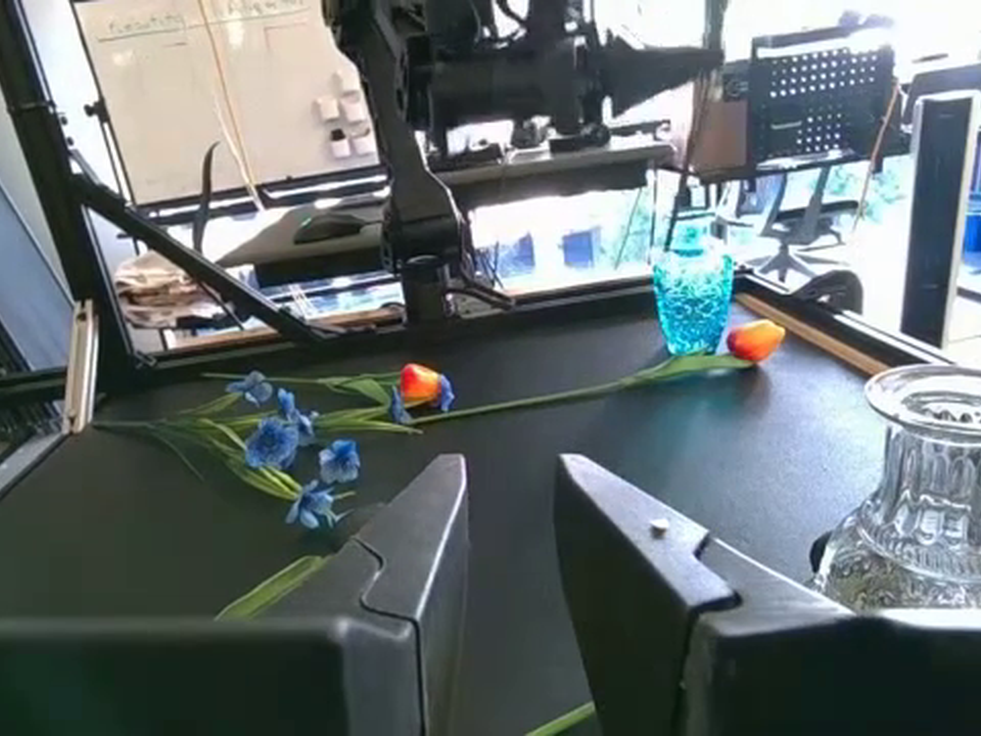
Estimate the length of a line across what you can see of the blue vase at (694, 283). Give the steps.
True span ≈ 6.7 cm
Edges: (655, 283), (732, 283)
Span in the image = 732 − 655 = 77 px
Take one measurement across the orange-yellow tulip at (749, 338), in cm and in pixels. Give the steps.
True span ≈ 4.2 cm
Edges: (728, 331), (777, 347)
Span in the image = √((777 − 728)² + (347 − 331)²) = 52 px
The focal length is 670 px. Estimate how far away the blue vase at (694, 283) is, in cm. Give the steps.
Depth = focal length × true span ÷ span in the image = 670 × 6.7 ÷ 77 = 58.3 cm
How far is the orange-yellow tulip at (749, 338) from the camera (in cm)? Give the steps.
Depth = focal length × true span ÷ span in the image = 670 × 4.2 ÷ 52 = 54.1 cm
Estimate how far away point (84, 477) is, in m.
0.55
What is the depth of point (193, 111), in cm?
328.4
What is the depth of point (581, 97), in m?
0.45
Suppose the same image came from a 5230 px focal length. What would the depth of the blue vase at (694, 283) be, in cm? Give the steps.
Depth = focal length × true span ÷ span in the image = 5230 × 6.7 ÷ 77 = 455.1 cm
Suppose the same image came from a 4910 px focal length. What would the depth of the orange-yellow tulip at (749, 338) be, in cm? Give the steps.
Depth = focal length × true span ÷ span in the image = 4910 × 4.2 ÷ 52 = 396.6 cm
